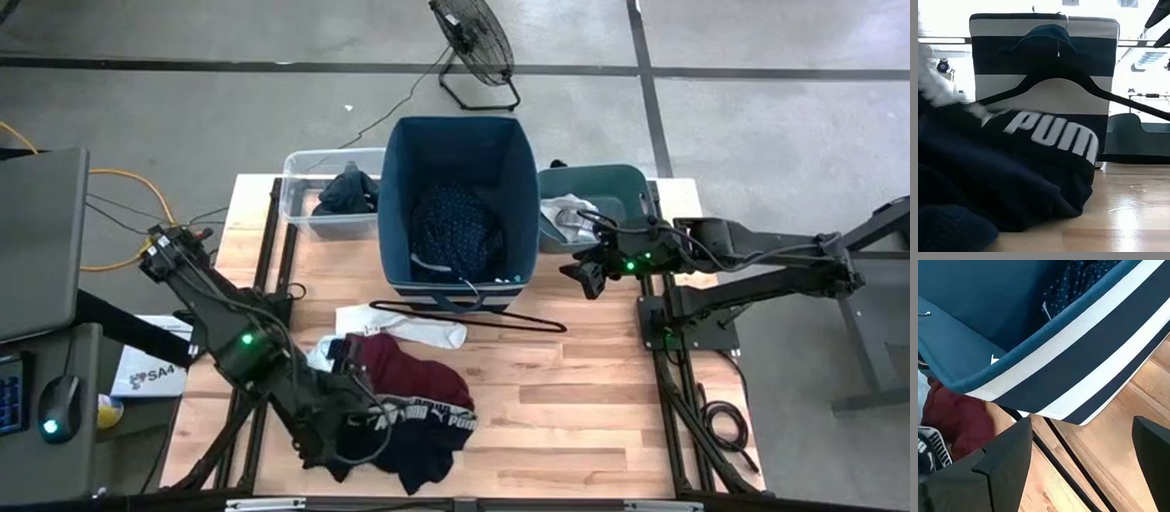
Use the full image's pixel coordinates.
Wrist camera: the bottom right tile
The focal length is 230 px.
1. where's the blue bin at (1067, 343) from the tool tip, lateral vertical and depth
[millimeters] A rough figure will do.
Left by 9 mm, up by 29 mm, forward by 62 mm.
